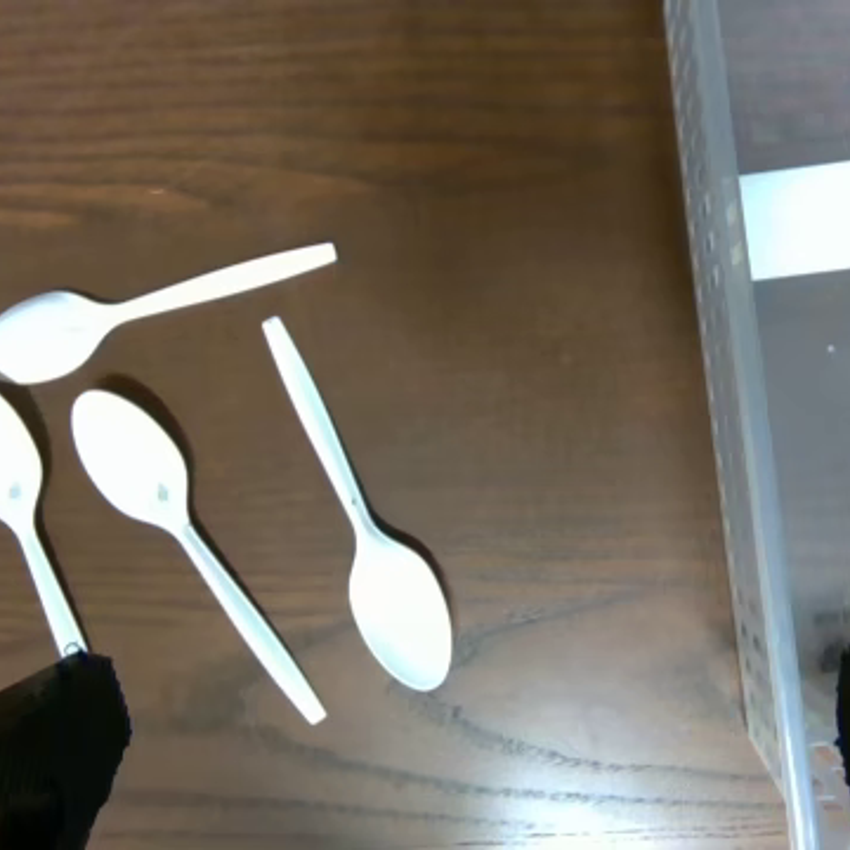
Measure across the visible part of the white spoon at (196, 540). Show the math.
True size ≈ 15.4 cm
Endpoints: (80, 396), (306, 678)
Apparent size = √((306 − 80)² + (678 − 396)²) = 361 px
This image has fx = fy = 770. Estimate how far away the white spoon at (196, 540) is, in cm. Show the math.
Depth = focal length × true size ÷ apparent size = 770 × 15.4 ÷ 361 = 32.8 cm
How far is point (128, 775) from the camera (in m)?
0.327
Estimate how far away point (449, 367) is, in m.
0.327
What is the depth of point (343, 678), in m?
0.324
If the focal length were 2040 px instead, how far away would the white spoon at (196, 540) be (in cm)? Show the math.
Depth = focal length × true size ÷ apparent size = 2040 × 15.4 ÷ 361 = 87.0 cm
